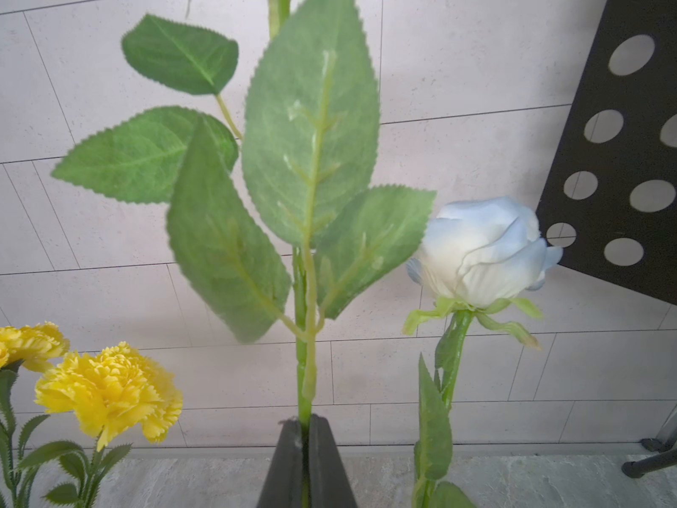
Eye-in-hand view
The distance between the lens and the surface at x=197, y=405 is 0.433 m.
Seen from the camera, the surface at x=422, y=458 lies at a depth of 0.159 m.
The distance from the camera to the surface at x=638, y=419 is 0.484 m.
The range from the camera to the surface at x=46, y=213 is 0.307 m.
In this image, the depth of the surface at x=638, y=430 is roughly 0.494 m.
Measured point to point, the surface at x=422, y=458 and the surface at x=197, y=405 are 0.408 m apart.
